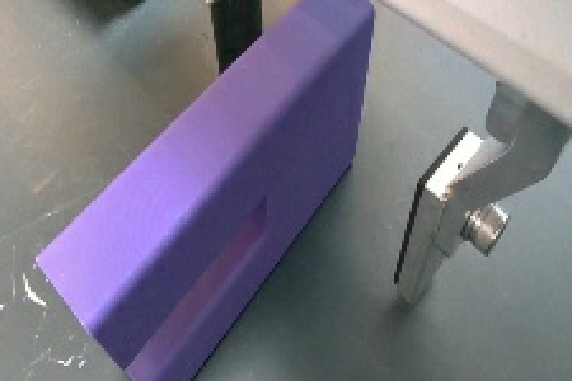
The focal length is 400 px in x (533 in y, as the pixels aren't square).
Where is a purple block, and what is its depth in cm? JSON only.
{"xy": [158, 267], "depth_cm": 8.5}
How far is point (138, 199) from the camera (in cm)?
8.8
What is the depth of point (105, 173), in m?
0.157
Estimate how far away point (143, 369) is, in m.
0.103
